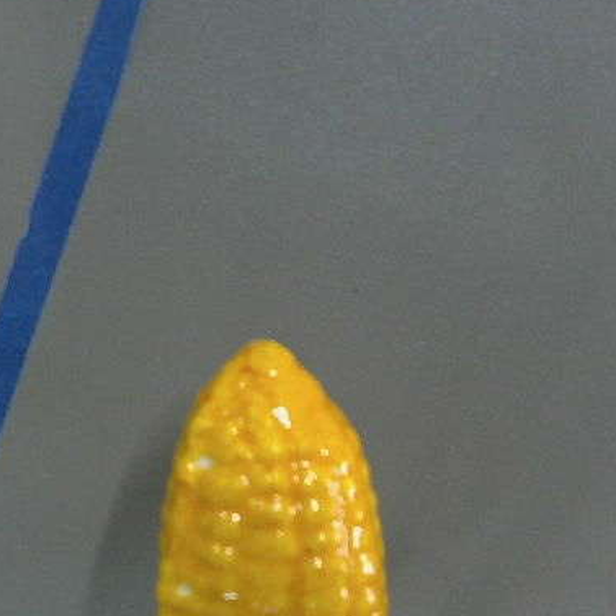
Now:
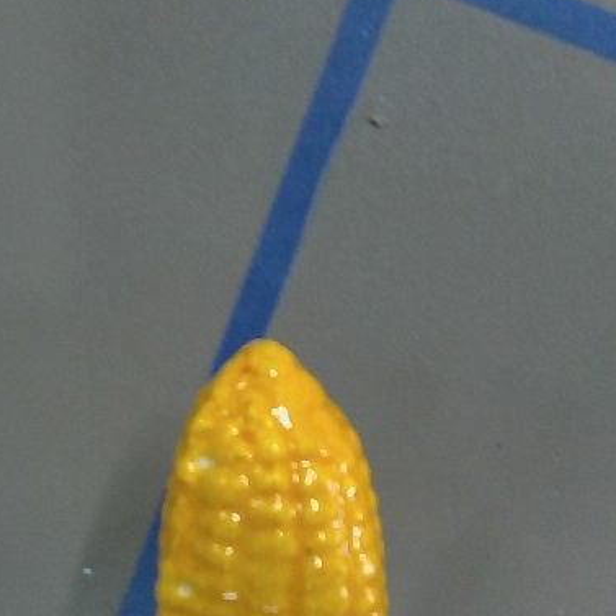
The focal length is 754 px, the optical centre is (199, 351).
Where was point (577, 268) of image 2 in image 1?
[441, 86]
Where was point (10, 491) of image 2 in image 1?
out of view
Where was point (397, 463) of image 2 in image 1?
[248, 318]
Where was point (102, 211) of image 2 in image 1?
out of view
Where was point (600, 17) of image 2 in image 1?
out of view
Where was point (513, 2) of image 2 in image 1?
out of view
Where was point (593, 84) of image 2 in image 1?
out of view
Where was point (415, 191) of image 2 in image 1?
[255, 0]
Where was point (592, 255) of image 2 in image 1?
[457, 71]
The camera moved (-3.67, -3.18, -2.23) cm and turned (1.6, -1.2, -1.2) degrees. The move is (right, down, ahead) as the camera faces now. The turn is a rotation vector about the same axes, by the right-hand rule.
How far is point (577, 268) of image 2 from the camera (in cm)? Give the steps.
Match in image 1: (441, 86)
Lens distortion: small
With the camera's turn undone = (441, 86) rotated by (-1.6, 1.2, 1.2) degrees = (461, 113)
Parallax in y = 113 − 268 = -155 px
Pixels from centre = 113 − 351 = -238 px
Depth = (focal length × move down − pixels from centre × move ahead) / parallax = (754 × (-3.18) − (-238) × (-2.23)) / (-155) = (-2397.72 − 530.74) / (-155) = -2928.46 / (-155) = 18.9 cm
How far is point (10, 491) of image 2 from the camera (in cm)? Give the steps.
Match in image 1: out of view, so can't triangulate
Estimated depth ≈ 20.3 cm
